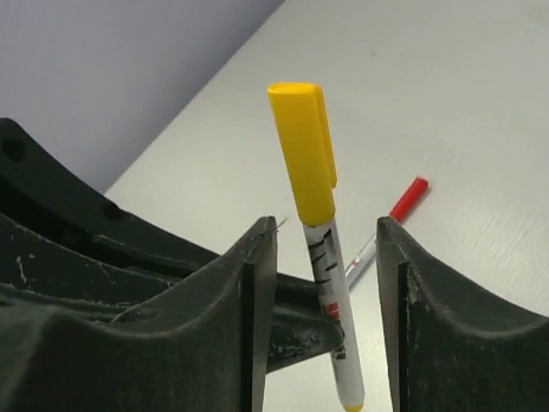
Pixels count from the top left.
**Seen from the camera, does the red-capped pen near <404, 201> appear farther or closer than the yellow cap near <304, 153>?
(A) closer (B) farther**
(B) farther

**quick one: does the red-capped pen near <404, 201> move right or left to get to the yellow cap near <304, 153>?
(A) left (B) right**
(A) left

